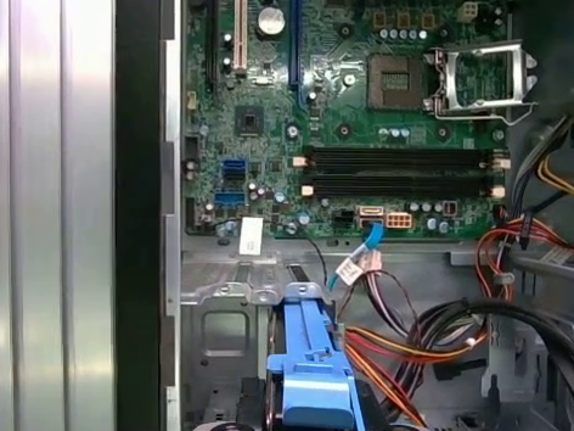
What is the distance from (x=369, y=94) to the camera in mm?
362

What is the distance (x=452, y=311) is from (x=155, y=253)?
0.22 m

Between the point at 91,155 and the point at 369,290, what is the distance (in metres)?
0.24

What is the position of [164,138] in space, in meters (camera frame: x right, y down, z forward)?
(-0.053, -0.033, 0.207)

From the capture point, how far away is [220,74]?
356 millimetres

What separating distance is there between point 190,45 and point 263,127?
8.1 cm

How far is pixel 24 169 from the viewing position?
14.50 inches

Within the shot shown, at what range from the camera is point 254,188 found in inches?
13.95

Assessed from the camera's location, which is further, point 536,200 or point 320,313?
point 536,200

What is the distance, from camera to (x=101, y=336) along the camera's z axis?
0.38 metres

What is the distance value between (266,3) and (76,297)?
269 mm

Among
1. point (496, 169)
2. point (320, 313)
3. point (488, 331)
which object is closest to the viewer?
point (320, 313)

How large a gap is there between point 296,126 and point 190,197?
95mm

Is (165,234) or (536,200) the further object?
(536,200)

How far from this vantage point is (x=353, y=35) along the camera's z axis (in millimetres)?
361

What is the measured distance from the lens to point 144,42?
201mm

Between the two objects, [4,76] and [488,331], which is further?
[4,76]

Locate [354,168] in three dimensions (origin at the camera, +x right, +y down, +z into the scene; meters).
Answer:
(0.050, -0.035, 0.360)

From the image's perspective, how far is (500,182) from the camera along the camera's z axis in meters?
0.35

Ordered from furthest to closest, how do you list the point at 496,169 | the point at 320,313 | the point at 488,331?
the point at 496,169
the point at 488,331
the point at 320,313

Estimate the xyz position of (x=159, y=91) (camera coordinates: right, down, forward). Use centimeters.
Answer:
(-5.4, -5.2, 20.3)

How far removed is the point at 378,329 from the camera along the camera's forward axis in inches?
14.91

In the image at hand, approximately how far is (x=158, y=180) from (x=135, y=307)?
0.06 meters
